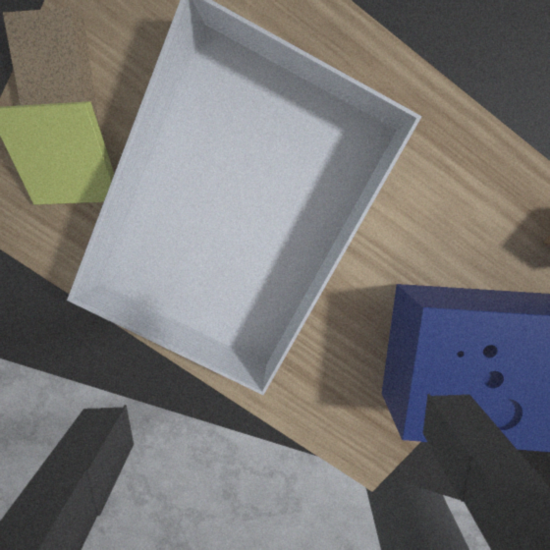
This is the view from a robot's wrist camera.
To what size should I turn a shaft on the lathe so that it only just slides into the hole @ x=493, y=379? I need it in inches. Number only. 0.5
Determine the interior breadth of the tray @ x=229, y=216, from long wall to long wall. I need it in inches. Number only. 6.3
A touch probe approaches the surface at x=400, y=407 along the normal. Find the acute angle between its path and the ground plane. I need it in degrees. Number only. 0
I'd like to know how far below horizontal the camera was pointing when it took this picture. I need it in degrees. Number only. 76
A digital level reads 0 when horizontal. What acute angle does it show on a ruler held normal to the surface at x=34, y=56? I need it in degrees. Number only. 90
